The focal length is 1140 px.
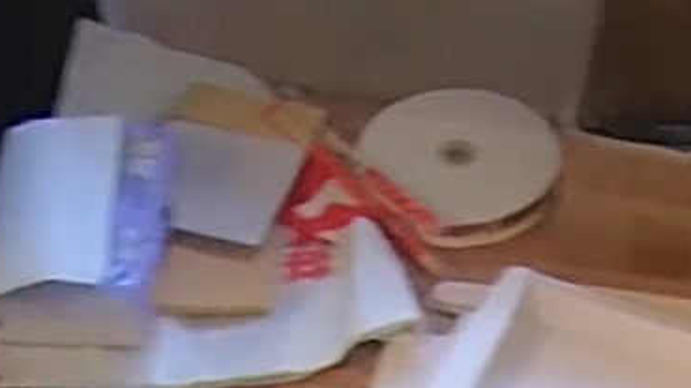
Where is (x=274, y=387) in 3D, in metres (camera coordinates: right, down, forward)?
(-0.044, 0.119, 0.702)

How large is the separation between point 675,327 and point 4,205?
418mm

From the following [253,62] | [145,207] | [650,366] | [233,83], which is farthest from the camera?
[253,62]

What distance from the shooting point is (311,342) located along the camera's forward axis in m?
0.728

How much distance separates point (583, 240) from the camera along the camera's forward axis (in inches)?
27.90

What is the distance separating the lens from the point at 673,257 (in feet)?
2.237

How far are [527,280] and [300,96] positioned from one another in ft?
0.938

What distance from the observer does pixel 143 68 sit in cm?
86.4

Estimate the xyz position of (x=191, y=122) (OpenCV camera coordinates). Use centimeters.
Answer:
(-10.6, -4.9, 81.9)

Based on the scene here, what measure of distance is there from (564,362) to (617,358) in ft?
0.103

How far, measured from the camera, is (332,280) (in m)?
0.757

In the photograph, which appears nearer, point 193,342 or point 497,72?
point 193,342

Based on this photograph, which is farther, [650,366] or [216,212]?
[216,212]

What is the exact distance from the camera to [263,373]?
28.04 inches

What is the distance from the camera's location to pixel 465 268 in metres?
0.762

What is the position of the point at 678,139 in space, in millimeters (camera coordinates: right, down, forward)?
(223, -37, 747)

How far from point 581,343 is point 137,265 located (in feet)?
0.879

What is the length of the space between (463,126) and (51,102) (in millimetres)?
295

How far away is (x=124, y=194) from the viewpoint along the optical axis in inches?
28.41

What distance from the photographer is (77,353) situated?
2.304 feet

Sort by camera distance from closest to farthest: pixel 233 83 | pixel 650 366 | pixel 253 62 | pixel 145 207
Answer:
pixel 650 366 → pixel 145 207 → pixel 233 83 → pixel 253 62

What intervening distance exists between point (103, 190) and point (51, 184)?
3.4 cm
